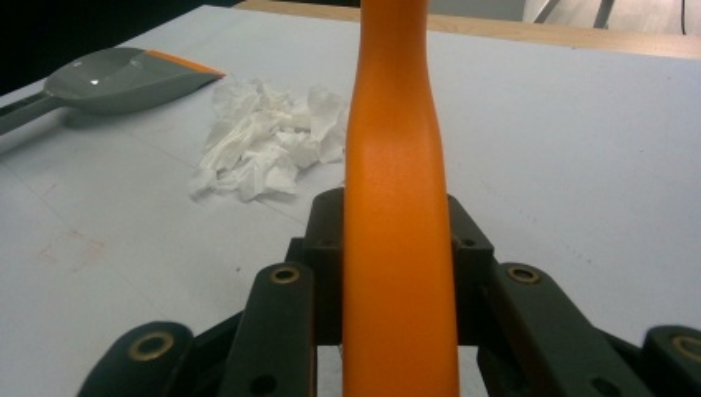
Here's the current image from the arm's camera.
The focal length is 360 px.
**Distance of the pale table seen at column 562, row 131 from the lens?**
Approximately 26.3 cm.

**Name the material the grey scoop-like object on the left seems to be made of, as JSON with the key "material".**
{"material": "plastic"}

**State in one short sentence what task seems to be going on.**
The gripper seems to be tidying up a table by sweeping crumpled white scraps into a dustpan.

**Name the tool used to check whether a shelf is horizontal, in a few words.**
A spirit level

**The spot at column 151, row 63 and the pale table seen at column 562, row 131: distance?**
Approximately 47.5 cm.

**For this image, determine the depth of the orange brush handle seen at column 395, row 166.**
Approximately 8.0 cm.

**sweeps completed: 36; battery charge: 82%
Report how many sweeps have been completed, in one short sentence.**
36 sweeps have been completed.

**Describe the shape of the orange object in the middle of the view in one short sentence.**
It is long and smooth, narrowing towards the top.

